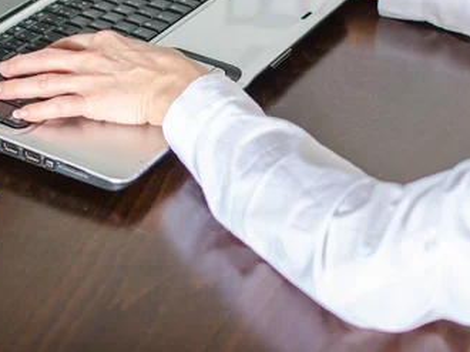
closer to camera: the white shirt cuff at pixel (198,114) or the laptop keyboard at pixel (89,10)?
the white shirt cuff
